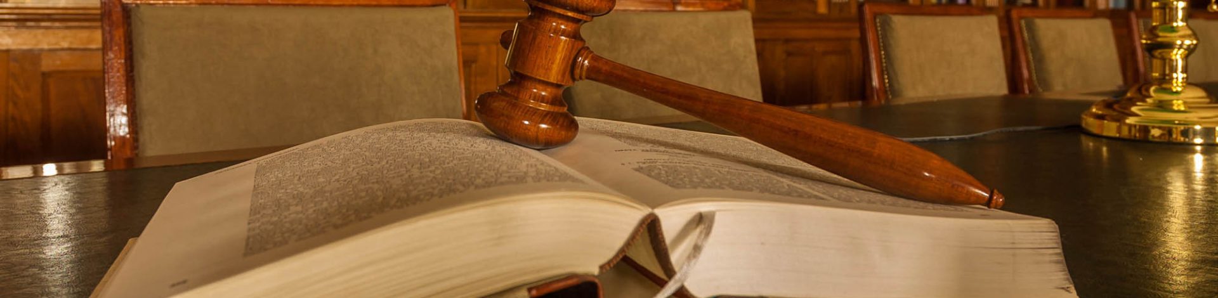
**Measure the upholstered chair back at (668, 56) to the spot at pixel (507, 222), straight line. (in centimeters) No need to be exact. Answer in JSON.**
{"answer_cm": 119}

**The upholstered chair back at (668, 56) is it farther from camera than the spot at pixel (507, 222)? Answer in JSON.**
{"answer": true}

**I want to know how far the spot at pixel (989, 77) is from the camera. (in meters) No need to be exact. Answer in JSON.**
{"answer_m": 2.72}

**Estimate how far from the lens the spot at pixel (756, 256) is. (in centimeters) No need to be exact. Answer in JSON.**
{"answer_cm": 113}

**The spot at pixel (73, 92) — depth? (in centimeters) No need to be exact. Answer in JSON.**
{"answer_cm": 291}

